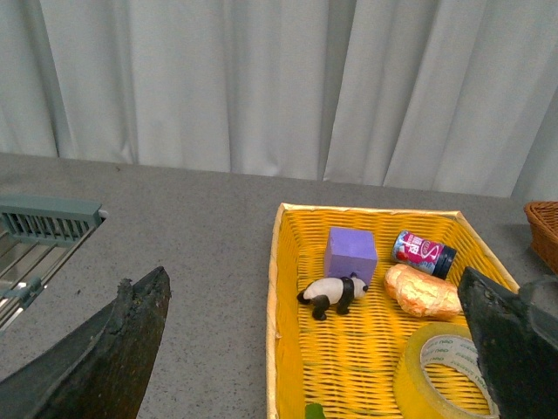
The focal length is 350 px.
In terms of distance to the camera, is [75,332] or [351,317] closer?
[75,332]

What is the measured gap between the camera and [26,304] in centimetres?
45.5

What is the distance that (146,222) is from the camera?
58.8 cm

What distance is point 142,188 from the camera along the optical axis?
26.59 inches

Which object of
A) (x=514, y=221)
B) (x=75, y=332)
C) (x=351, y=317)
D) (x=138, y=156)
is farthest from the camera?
(x=138, y=156)

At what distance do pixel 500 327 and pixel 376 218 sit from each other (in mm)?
464

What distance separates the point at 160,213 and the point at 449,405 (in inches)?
19.77

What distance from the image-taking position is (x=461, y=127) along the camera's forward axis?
25.96 inches

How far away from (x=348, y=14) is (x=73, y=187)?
0.59 meters

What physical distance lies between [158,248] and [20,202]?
0.29 meters

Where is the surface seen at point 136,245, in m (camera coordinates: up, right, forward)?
(-0.048, -0.220, 0.538)

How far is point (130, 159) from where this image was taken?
0.76 meters

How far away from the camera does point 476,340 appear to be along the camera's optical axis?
0.09 m

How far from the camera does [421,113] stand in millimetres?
630

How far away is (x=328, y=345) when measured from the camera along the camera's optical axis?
1.302 ft

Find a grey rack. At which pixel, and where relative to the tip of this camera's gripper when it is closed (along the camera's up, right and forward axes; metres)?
[39, 236], offset (-0.021, -0.451, 0.533)

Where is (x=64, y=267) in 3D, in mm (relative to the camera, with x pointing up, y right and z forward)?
(-76, -306, 494)
